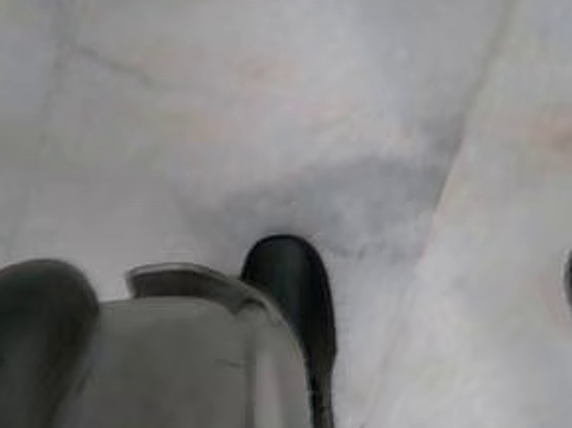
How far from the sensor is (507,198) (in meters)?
0.576

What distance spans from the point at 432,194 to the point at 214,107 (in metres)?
0.168

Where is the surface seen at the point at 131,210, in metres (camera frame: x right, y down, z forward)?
(-0.115, -0.002, 0.580)

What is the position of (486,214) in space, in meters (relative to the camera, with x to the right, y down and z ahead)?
(0.141, 0.001, 0.577)

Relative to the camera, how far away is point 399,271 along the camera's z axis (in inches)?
22.92

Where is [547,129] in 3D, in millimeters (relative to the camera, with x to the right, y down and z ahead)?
(181, -58, 572)

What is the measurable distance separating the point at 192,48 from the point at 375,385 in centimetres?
28.1

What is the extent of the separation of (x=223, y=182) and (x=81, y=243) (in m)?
0.116

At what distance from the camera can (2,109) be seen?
57.7cm

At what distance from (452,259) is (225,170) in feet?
0.576

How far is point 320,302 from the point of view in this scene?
0.564 m

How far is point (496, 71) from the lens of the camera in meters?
0.570

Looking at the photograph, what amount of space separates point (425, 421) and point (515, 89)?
24.8 centimetres

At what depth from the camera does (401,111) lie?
572mm

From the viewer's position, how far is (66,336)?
8.6cm

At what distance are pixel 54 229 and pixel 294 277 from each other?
0.605 ft

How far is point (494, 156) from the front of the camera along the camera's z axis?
0.574m

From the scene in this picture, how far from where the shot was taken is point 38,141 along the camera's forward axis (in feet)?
1.897
